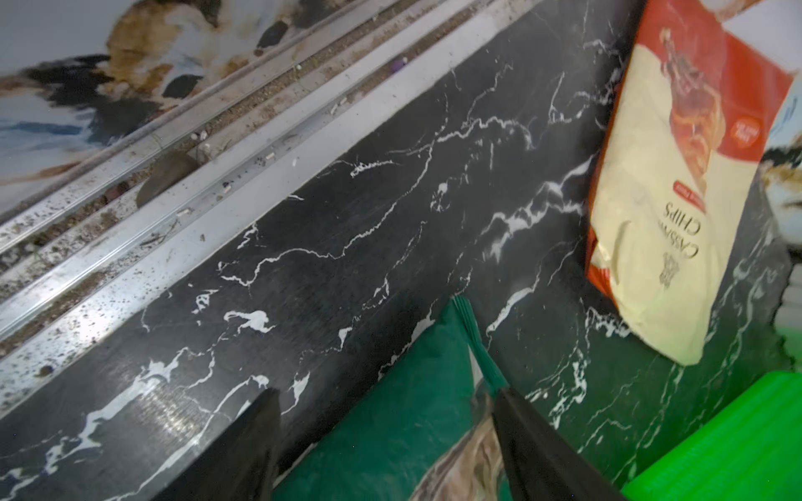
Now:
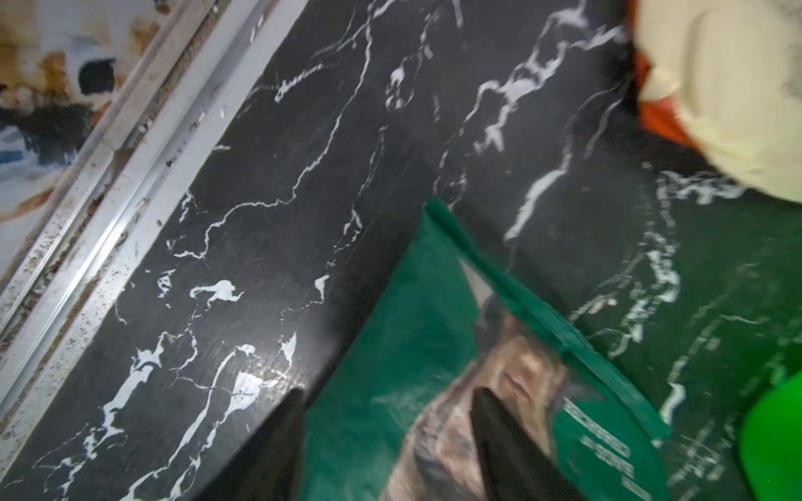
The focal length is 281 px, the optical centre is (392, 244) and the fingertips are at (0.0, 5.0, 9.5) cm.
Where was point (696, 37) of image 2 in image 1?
[622, 233]
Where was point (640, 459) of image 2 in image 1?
out of view
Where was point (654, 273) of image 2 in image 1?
[574, 379]
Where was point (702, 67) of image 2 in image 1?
[623, 254]
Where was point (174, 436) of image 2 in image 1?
[156, 459]
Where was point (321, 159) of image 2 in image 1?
[372, 231]
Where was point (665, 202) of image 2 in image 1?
[587, 329]
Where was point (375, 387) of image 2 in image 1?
[392, 441]
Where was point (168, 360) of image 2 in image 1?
[179, 376]
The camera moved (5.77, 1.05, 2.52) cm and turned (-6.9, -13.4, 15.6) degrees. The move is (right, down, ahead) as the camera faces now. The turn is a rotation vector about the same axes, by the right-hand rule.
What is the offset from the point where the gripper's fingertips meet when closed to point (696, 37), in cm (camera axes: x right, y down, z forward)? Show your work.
In image 1: (622, 233)
Lens distortion: small, but non-square pixels can throw off triangulation
Estimated depth ≈ 13.7 cm
Right of the camera ≈ 14.9 cm
Down from the camera ≈ -9.5 cm
From the fingertips = (right, down, depth) - fingertips = (14.9, -9.5, 13.7) - (0.0, 5.0, 9.5) = (14.9, -14.5, 4.2) cm
Between the fingers? no
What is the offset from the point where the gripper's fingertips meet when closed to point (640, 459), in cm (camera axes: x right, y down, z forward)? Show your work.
In image 1: out of view, so can't triangulate
Estimated depth ≈ 14.8 cm
Right of the camera ≈ 13.1 cm
Down from the camera ≈ 10.7 cm
From the fingertips = (right, down, depth) - fingertips = (13.1, 10.7, 14.8) - (0.0, 5.0, 9.5) = (13.1, 5.7, 5.3) cm
Between the fingers? no
